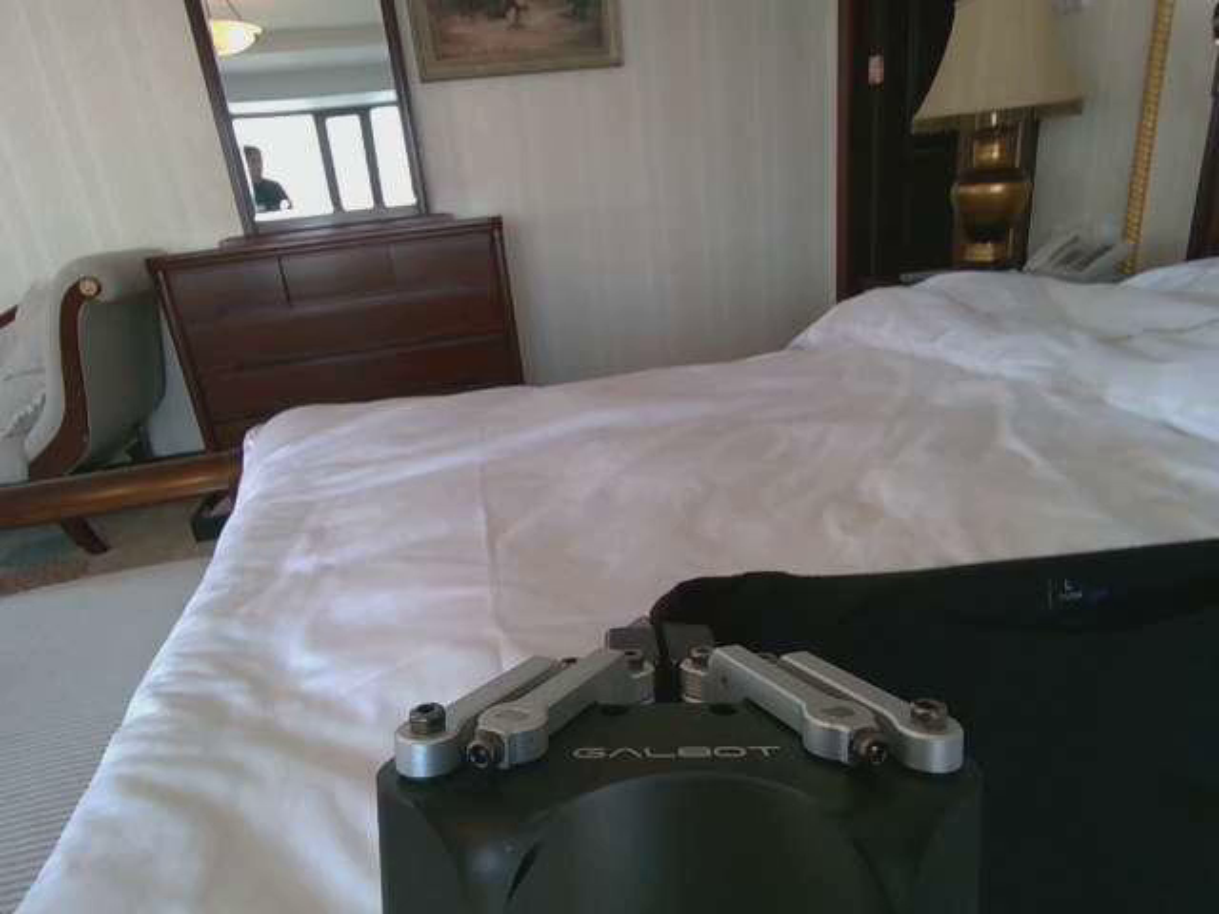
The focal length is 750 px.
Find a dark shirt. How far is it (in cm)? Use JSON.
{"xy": [269, 191], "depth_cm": 281.0}
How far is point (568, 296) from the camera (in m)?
3.248
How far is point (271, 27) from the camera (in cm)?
263.9
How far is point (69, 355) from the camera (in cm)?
222.1
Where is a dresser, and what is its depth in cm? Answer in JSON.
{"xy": [387, 309], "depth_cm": 262.6}
